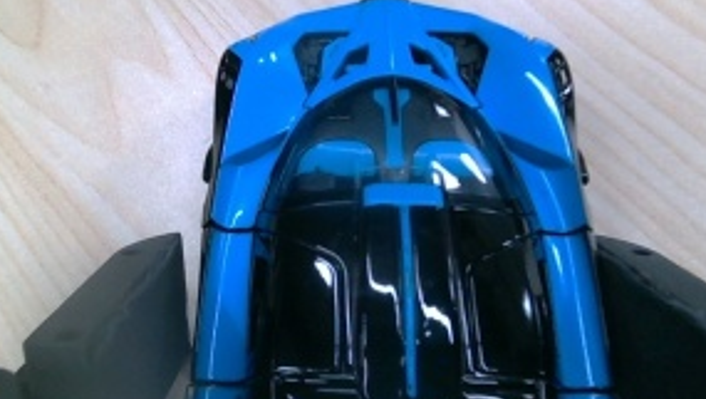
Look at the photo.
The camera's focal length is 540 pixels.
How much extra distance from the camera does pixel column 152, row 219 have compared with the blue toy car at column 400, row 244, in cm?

4.3cm

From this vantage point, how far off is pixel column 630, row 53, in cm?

13.7cm

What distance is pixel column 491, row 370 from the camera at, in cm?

6.9cm

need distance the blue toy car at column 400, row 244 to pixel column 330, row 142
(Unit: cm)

1.9cm

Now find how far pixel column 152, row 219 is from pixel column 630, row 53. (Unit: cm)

12.0cm

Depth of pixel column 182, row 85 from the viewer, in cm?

13.2cm

